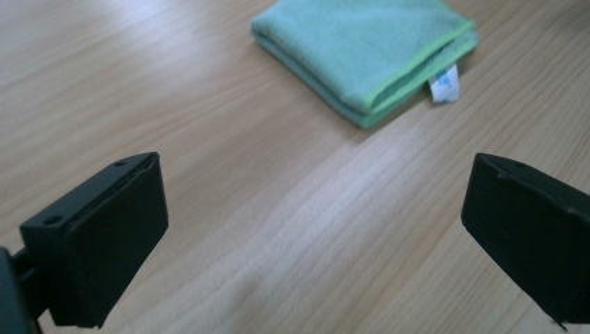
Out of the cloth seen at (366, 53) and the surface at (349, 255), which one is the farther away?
the cloth seen at (366, 53)
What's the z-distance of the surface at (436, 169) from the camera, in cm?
17.6 centimetres
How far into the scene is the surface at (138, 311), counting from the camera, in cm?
14.4 centimetres
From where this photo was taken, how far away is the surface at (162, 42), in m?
0.242 metres
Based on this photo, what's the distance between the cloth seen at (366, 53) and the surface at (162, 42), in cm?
16.3 centimetres
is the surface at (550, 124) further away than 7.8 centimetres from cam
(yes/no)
yes
